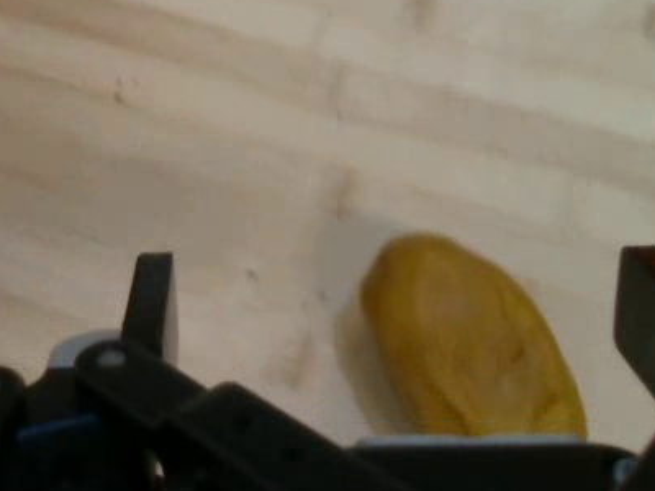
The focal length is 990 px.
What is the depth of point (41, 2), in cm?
45.2
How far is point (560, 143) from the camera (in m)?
0.409
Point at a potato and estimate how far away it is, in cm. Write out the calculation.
Position in the image: (474, 360)
Endpoints: (393, 384), (541, 314)
Apparent span = √((541 - 393)² + (384 - 314)²) = 164 px
True span ≈ 5.4 cm
Depth = focal length · true span / apparent span = 990 · 5.4 / 164 = 32.6 cm
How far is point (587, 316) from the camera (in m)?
0.379
